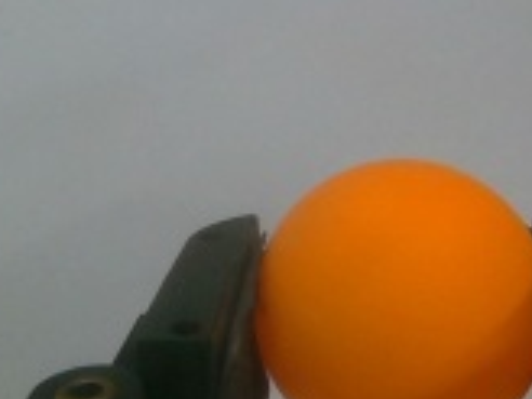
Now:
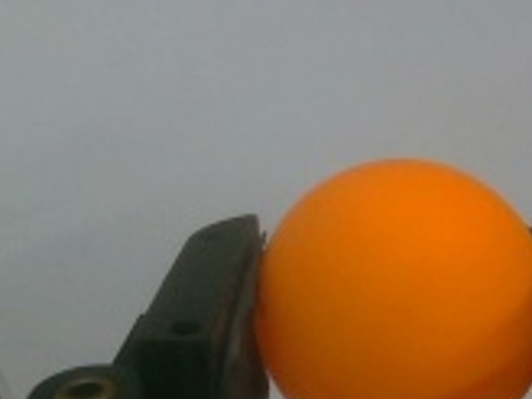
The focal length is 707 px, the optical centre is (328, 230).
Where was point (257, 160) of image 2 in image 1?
[86, 131]
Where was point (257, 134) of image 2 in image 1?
[88, 98]
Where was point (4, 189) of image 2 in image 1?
out of view
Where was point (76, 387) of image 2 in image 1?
on the gripper
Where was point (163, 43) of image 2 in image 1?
out of view
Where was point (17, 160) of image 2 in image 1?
out of view
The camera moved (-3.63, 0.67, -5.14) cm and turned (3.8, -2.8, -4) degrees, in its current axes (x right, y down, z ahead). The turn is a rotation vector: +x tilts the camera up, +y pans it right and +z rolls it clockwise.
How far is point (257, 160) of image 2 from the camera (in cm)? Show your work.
Same point in image 1: (86, 131)
Lens distortion: small
Corrected for the turn = (86, 131) rotated by (-3.8, 2.8, 4) degrees = (131, 165)
Parallax in x = 131 − 257 = -126 px
Pixels from centre = 131 − 328 = -197 px
Depth = (focal length × move right − pixels from centre × move ahead) / parallax = (707 × (-3.63) − (-197) × (-5.14)) / (-126) = (-2566.41 − 1012.58) / (-126) = -3578.99 / (-126) = 28.4 cm
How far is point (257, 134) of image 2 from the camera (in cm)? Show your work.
Same point in image 1: (88, 98)
Lens distortion: small
Corrected for the turn = (88, 98) rotated by (-3.8, 2.8, 4) degrees = (136, 133)
Parallax in x = 136 − 257 = -121 px
Pixels from centre = 136 − 328 = -192 px
Depth = (focal length × move right − pixels from centre × move ahead) / parallax = (707 × (-3.63) − (-192) × (-5.14)) / (-121) = (-2566.41 − 986.88) / (-121) = -3553.29 / (-121) = 29.4 cm
